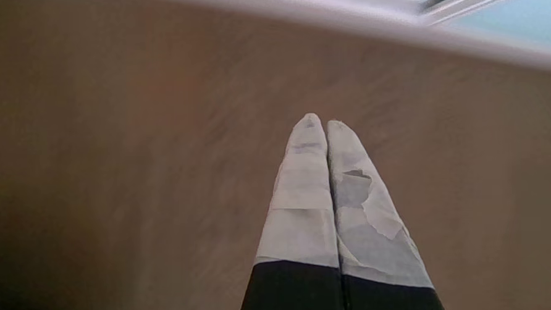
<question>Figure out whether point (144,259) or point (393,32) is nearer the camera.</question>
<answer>point (144,259)</answer>
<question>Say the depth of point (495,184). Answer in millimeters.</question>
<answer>852</answer>
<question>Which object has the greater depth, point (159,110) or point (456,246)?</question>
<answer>point (456,246)</answer>
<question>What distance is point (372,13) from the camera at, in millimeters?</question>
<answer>679</answer>
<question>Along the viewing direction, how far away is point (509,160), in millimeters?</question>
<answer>861</answer>
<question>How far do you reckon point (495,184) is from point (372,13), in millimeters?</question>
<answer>471</answer>
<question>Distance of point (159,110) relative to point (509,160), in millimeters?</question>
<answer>740</answer>
